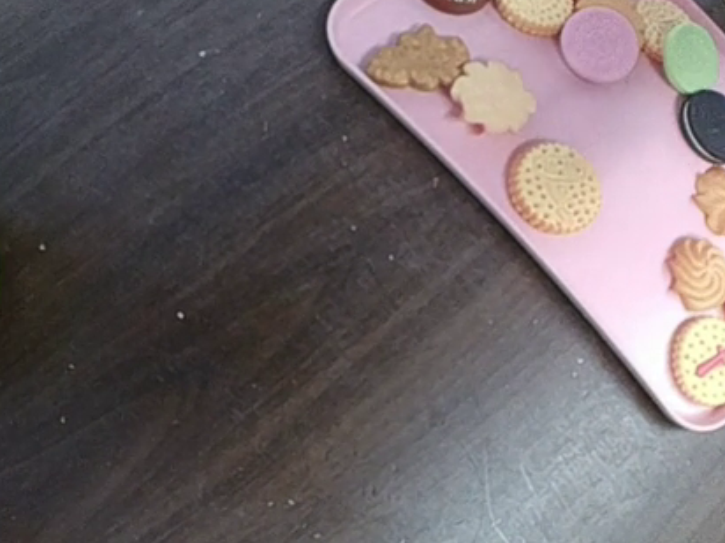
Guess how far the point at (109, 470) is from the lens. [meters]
0.25 m from the camera.
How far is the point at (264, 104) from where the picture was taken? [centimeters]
About 29 cm.
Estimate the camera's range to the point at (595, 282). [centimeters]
The depth is 29 cm.
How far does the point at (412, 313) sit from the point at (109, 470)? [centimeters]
Just about 16 cm.
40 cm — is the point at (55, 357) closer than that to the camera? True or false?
True
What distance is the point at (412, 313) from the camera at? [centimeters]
I'd say 28 cm.
